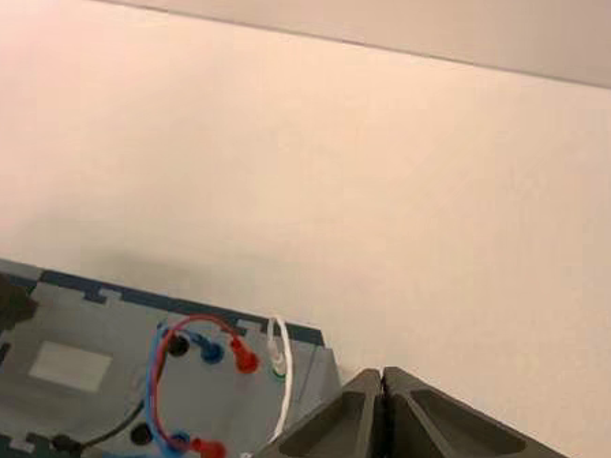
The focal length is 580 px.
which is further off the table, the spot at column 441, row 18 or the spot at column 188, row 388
the spot at column 188, row 388
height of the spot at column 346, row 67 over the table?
0.0 centimeters
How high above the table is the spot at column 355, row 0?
5.0 centimeters
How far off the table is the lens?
41.7 centimeters
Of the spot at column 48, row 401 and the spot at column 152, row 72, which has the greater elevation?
the spot at column 48, row 401
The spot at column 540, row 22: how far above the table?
5.6 centimeters
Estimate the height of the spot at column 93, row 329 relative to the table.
8.7 centimeters
